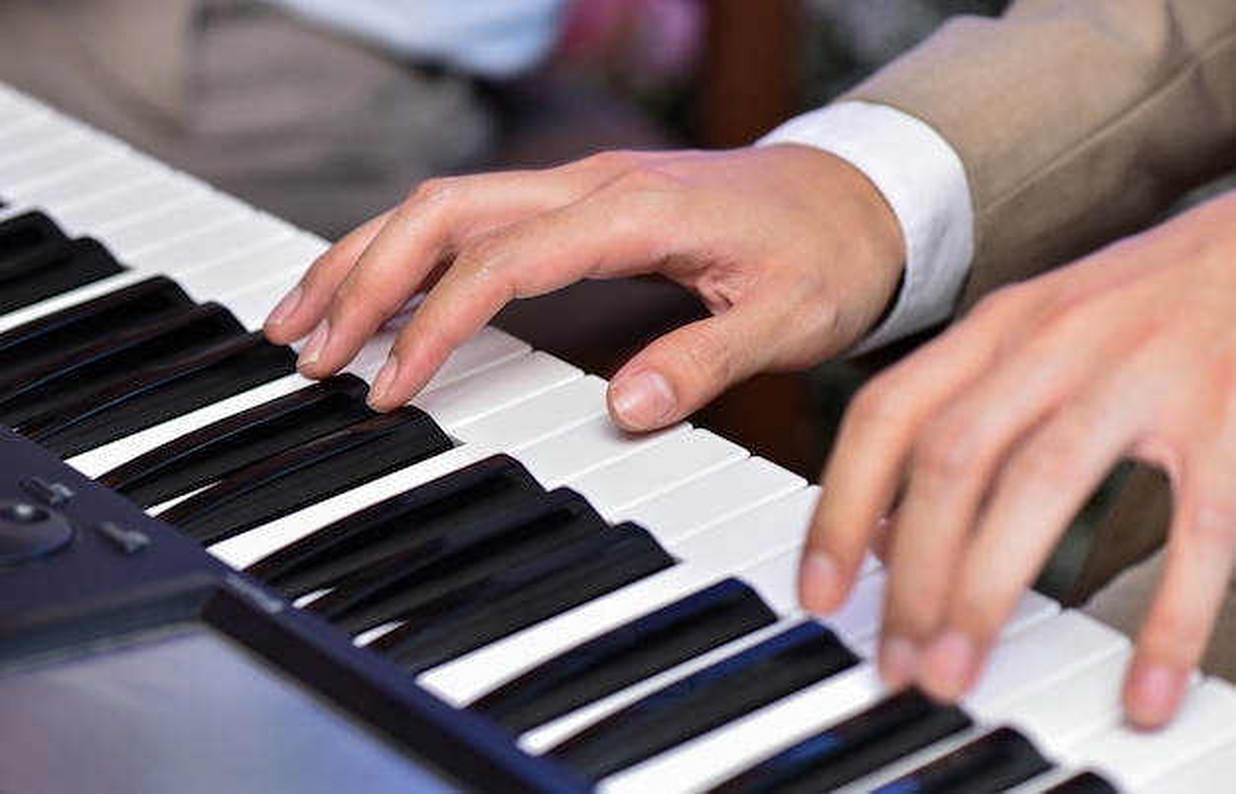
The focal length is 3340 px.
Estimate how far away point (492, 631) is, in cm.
81.6
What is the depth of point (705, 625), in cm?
81.5
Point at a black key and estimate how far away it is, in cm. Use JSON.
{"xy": [524, 595], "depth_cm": 82.6}
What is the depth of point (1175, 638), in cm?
76.2
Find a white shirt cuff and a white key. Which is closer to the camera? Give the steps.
White shirt cuff: at (911, 200), depth ≈ 100.5 cm
White key: at (630, 599), depth ≈ 82.6 cm
Depths: 82.6 < 100.5
Closer to the camera: white key
